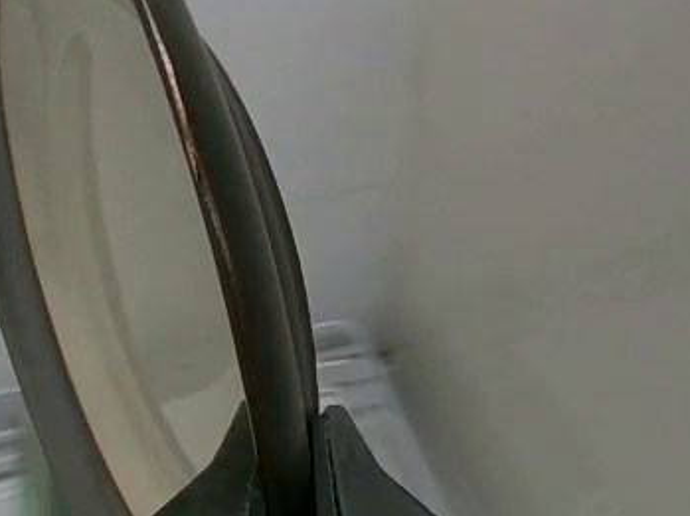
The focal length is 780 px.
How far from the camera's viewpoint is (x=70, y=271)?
22.5 cm

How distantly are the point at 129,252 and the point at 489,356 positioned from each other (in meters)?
0.400

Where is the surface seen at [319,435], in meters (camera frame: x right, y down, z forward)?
(-0.004, 0.026, 0.114)

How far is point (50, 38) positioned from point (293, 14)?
1.107 ft

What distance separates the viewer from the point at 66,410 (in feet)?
0.794

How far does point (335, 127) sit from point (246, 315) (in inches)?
18.97

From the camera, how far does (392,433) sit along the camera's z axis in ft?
2.152

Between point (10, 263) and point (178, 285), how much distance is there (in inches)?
3.34

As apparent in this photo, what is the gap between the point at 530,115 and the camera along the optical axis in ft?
1.449

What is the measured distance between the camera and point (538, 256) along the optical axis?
1.527ft

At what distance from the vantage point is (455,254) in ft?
1.890

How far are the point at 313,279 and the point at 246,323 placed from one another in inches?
22.38

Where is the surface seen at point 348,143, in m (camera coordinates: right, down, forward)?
(0.002, -0.085, 0.592)

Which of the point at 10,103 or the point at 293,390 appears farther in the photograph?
the point at 10,103

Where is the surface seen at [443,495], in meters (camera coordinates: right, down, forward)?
(0.079, 0.190, 0.617)

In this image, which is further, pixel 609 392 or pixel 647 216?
pixel 609 392

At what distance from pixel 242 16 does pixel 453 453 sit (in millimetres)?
372

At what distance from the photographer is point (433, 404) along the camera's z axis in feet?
2.167

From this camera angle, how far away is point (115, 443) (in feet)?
0.751

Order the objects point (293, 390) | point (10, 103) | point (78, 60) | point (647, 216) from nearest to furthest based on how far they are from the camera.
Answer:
point (293, 390)
point (78, 60)
point (10, 103)
point (647, 216)

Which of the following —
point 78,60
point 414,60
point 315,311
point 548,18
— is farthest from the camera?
point 315,311

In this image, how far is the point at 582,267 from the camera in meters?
0.425
